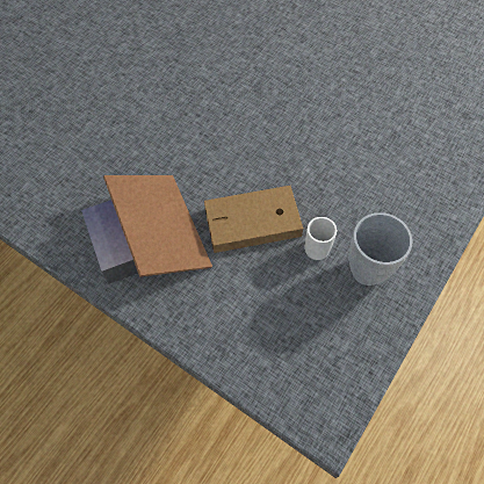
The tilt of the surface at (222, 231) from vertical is 90°.
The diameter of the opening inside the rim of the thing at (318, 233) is 3.2 centimetres.
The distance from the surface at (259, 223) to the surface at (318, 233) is 7.8 centimetres.
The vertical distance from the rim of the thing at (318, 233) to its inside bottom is 4.9 centimetres.
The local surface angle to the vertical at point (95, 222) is 90°.
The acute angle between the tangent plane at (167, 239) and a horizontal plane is 30°.
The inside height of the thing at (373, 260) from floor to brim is 8.7 centimetres.
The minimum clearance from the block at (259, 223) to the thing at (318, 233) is 0.9 centimetres.
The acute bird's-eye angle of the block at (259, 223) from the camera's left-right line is 12°.
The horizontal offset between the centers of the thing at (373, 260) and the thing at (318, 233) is 7.0 centimetres.
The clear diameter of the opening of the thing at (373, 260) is 6.1 centimetres.
